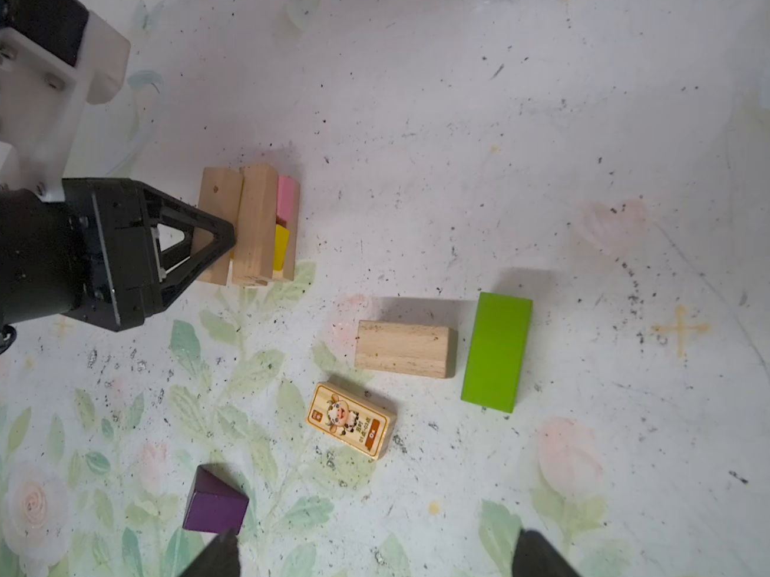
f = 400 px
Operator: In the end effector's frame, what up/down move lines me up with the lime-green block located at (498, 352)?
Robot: 2.5 cm down
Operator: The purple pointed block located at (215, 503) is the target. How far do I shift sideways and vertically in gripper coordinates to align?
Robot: 11.9 cm to the left / 15.8 cm down
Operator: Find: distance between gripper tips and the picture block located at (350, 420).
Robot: 17.6 cm
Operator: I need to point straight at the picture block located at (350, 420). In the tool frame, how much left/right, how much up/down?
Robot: 1.5 cm to the left / 8.6 cm down
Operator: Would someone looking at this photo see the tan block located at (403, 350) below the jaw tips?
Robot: no
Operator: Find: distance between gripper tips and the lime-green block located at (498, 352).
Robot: 15.0 cm
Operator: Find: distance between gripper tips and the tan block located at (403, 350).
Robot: 15.5 cm
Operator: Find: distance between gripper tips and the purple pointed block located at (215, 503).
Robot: 25.0 cm
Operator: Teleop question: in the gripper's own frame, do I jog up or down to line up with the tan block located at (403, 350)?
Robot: down
